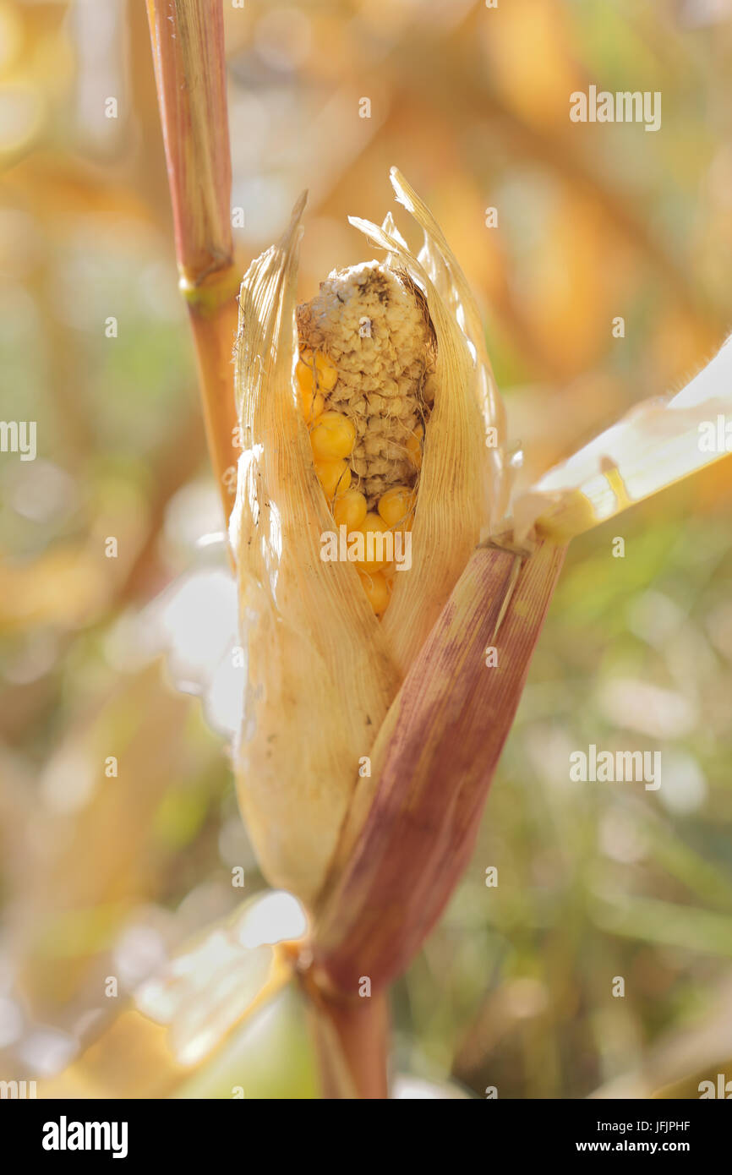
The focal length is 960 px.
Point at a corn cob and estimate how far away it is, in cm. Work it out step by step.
Position in the image: (355, 467)
Edges: (291, 889), (396, 178)
Size in the image = √((396 − 291)² + (889 − 178)²) = 719 px
Real size ≈ 17.5 cm
Depth = focal length × real size / size in the image = 960 × 17.5 / 719 = 23.4 cm
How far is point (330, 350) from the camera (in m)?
0.222
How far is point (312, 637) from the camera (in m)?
0.242
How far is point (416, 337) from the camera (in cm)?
22.6
